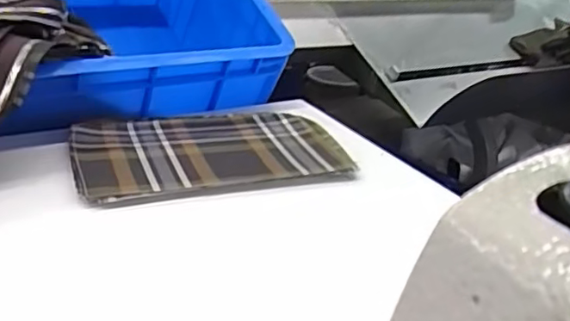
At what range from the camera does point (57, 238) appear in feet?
1.602

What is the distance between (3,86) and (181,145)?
0.170 metres

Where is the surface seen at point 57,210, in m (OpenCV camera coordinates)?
(-0.186, 0.041, 0.491)

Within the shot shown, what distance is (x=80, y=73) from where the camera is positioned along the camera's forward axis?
59.0 cm

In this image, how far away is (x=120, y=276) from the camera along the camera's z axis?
0.508m

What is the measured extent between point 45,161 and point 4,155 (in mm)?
40

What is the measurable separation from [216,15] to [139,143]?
1.236 ft

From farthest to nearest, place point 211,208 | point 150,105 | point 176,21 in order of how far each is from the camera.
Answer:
point 176,21 > point 150,105 > point 211,208

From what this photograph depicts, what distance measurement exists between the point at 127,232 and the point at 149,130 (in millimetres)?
148

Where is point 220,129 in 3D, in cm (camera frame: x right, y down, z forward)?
(-6.9, -3.3, 64.2)

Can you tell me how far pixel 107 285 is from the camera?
50.5 cm

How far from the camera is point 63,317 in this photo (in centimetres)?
49.6

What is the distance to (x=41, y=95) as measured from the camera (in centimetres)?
58.4

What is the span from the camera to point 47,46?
1.847ft

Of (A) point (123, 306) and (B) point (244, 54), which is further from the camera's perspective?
(B) point (244, 54)

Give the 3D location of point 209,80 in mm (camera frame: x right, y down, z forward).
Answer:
(-86, -92, 689)

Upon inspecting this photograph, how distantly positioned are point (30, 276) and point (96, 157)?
12.6 centimetres

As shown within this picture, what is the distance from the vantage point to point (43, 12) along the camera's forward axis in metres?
0.587

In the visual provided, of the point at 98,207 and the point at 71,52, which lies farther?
the point at 71,52

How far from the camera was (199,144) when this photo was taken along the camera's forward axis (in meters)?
0.612

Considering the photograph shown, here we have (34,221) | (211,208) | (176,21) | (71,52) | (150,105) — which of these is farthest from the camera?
(176,21)

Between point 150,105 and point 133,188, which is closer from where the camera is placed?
point 133,188

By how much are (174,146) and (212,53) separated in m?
0.128
